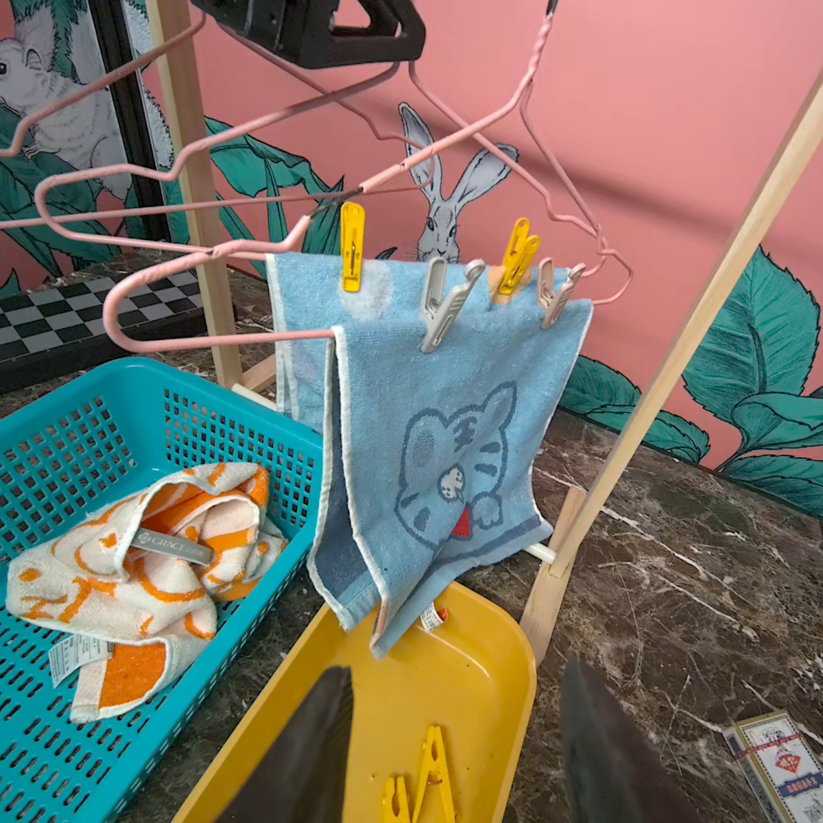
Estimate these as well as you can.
Q: how far do I still have to push forward to be even with the clothespin near 353,212
Use centimeters. Reply in plain English.
A: Counting only the direction the gripper points, the clothespin near 353,212 is ahead of the jaw tips by 20.7 centimeters.
Q: left or right for the white tag near 79,649
Reply in plain English.
A: In the photo, the white tag near 79,649 is found to the left of the gripper.
Q: Find the distance between the towel near 106,590 and the camera. Use centimeters. Reply in plain English.
A: The estimated depth of the towel near 106,590 from the camera is 35.4 centimeters.
Q: hand lined up w/ the clothespin near 353,212 to within 4 centimeters? Write 1 for yes and 0 for no.
A: 0
